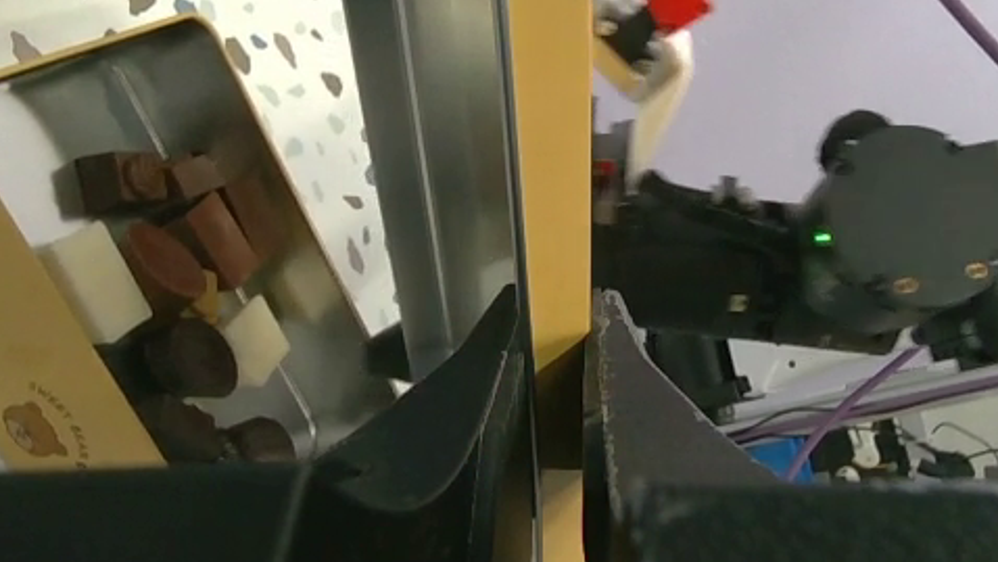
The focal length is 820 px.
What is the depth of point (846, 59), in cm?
85.4
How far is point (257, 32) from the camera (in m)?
0.41
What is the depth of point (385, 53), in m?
0.20
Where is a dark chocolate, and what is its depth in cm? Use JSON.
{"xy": [186, 356], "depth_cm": 28.0}
